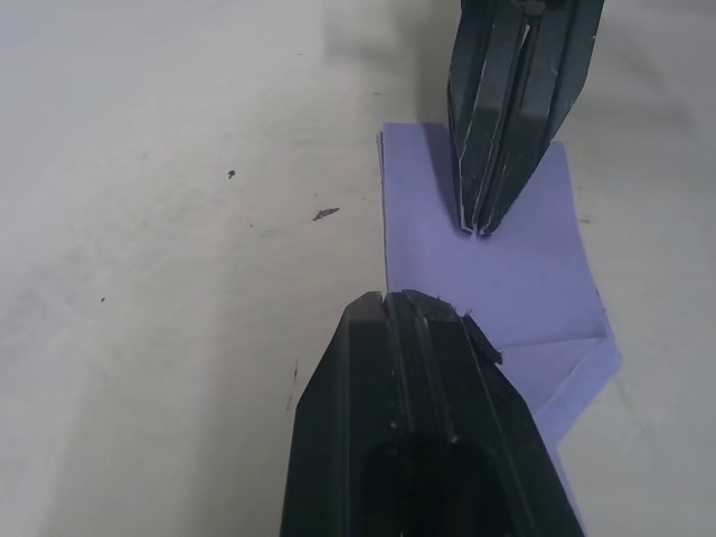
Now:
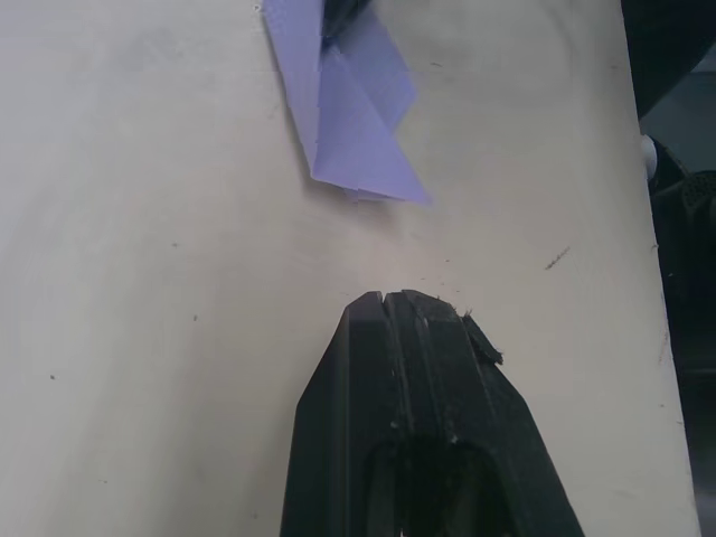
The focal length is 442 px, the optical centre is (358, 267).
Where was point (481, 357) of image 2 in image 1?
on the gripper
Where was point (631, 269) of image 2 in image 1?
out of view
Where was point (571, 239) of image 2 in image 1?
out of view
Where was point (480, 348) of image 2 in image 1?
on the gripper
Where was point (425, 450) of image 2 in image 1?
on the gripper
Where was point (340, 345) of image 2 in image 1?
on the gripper
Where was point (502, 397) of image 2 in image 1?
on the gripper
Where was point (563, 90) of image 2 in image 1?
out of view
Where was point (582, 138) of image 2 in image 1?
out of view
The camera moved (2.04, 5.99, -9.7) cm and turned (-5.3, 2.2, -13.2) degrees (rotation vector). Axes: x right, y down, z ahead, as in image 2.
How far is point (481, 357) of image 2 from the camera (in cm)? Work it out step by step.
Same point in image 1: it moves with the camera, so can't triangulate
Depth by eye ~ 6.7 cm
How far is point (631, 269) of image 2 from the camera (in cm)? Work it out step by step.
Same point in image 1: out of view, so can't triangulate
Depth by eye ~ 14.7 cm
